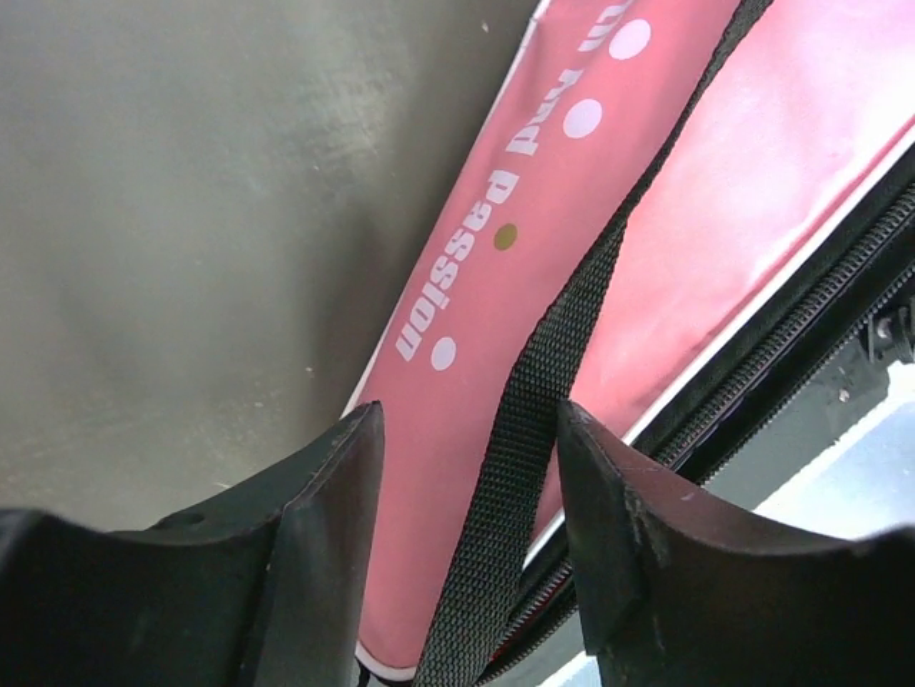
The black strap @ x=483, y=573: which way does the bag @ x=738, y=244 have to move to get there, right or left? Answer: left
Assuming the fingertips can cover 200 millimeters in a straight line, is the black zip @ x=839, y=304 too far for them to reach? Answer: nope
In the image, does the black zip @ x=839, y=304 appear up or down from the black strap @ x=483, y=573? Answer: up
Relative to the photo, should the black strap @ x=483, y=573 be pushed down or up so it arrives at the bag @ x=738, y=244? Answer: up
